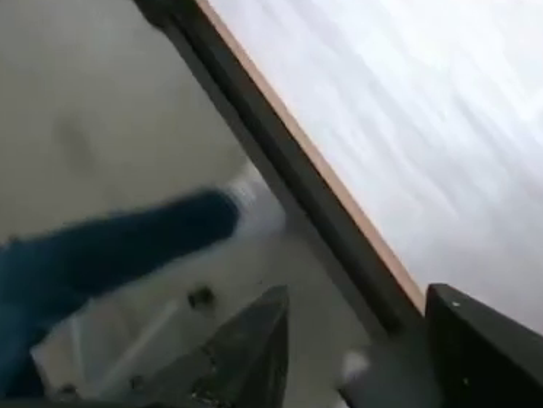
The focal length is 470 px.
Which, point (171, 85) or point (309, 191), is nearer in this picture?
point (309, 191)

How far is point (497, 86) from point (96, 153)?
4.600ft

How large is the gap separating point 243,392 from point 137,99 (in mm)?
1353

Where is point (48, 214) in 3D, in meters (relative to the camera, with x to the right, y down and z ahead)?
(-0.691, 0.036, 1.530)

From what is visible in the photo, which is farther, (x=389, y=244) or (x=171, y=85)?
(x=171, y=85)

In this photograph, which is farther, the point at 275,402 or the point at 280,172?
the point at 280,172

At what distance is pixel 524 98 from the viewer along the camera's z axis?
0.441 ft

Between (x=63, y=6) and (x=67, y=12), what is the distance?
0.03 m

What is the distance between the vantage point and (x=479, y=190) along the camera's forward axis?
14.0 cm

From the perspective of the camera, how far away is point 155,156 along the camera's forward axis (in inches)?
50.69

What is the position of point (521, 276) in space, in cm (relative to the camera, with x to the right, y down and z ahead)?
(7.4, 2.1, 13.2)

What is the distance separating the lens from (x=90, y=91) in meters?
1.44

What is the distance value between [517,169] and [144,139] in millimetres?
1256

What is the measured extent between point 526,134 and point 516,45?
0.089 ft

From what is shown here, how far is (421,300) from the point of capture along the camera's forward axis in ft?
0.48

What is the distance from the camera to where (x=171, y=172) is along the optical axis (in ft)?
4.11

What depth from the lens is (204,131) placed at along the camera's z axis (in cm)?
120.2

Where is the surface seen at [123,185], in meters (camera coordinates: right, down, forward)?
(-0.408, -0.049, 1.349)

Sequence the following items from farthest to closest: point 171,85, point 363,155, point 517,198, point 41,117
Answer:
point 41,117
point 171,85
point 363,155
point 517,198

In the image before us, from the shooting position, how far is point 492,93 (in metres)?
0.14

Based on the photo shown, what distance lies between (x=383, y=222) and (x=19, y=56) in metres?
1.78

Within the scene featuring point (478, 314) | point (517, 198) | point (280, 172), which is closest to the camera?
point (478, 314)

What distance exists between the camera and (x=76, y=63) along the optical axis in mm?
1476
